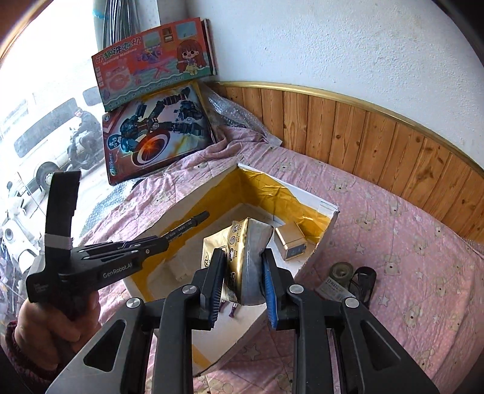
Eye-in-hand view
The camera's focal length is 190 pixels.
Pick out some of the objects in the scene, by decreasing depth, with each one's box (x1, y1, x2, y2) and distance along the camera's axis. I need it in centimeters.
- bubble wrap: [199, 83, 282, 146]; 64.4 cm
- superhero toy box: [103, 83, 214, 185]; 59.1 cm
- bubble wrap: [80, 177, 145, 237]; 55.0 cm
- white cardboard box: [124, 164, 339, 374]; 42.9 cm
- small gold box: [274, 222, 307, 260]; 32.0 cm
- green tape roll: [329, 262, 354, 289]; 29.3 cm

